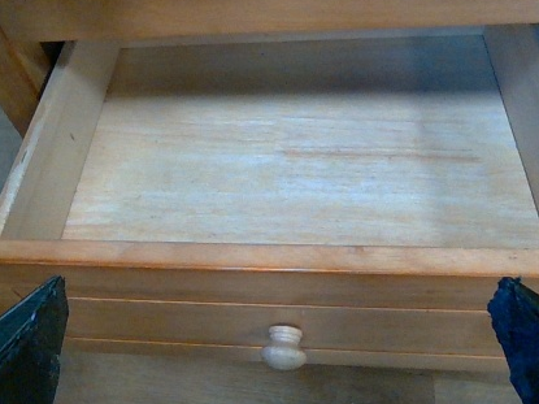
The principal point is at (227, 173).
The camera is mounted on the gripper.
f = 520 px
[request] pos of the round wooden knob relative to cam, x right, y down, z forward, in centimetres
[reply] (2.9, 9.5, 26.9)
